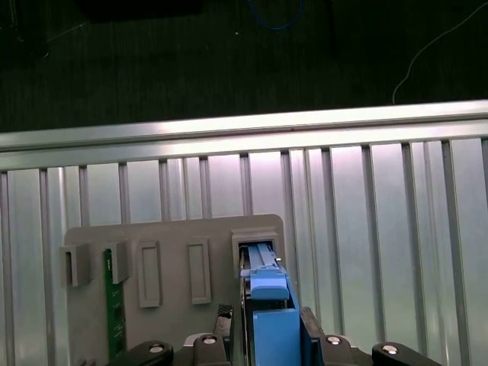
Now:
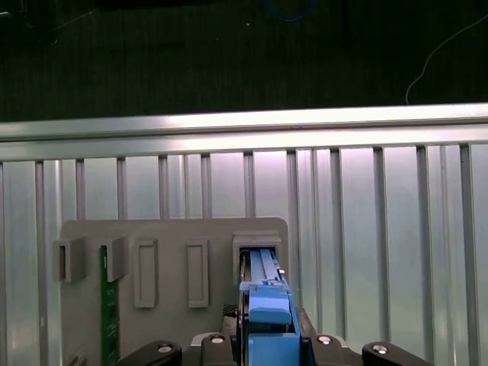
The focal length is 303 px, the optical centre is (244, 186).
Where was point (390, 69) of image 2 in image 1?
[376, 72]
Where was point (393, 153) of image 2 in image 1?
[380, 150]
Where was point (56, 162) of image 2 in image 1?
[60, 169]
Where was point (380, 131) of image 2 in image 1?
[368, 130]
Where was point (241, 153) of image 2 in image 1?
[237, 155]
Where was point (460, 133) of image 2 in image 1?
[442, 130]
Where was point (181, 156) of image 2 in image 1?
[180, 160]
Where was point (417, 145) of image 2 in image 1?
[402, 142]
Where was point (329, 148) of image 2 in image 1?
[320, 147]
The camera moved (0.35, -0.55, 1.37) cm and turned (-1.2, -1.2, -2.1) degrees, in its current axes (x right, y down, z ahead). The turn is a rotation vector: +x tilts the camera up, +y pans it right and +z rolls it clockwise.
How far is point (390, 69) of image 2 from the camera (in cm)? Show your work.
In image 1: (376, 72)
Lens distortion: small
With the camera's turn undone = (376, 72) rotated by (1.2, 1.2, 2.1) degrees = (389, 69)
Shift in x = 389 − 390 = -1 px, too small to triangulate
Depth by eye ≈ 104.1 cm
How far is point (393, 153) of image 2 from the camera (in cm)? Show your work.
In image 1: (380, 150)
Lens distortion: small
With the camera's turn undone = (380, 150) rotated by (1.2, 1.2, 2.1) degrees = (389, 148)
Shift in y = 148 − 153 = -5 px, too small to triangulate
Depth by eye ≈ 27.6 cm
